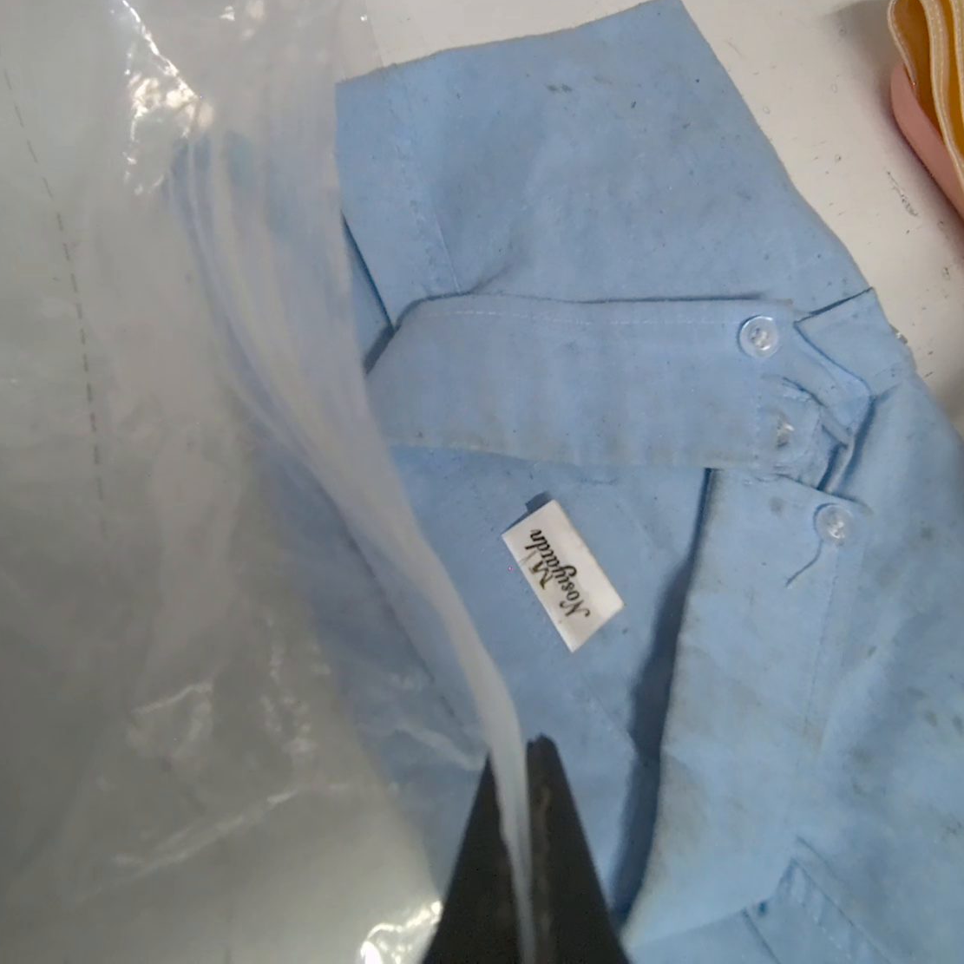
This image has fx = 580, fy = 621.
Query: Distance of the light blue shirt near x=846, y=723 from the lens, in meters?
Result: Approximately 0.149 meters.
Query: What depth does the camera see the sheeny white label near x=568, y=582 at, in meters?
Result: Around 0.148 meters.
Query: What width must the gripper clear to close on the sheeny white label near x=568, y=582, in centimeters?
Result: Just about 1.7 centimeters.
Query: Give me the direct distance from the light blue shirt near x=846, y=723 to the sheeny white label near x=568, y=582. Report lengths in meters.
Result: Around 0.079 meters, point to point.
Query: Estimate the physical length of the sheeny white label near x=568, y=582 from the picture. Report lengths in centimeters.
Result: Best guess, 3.2 centimeters.
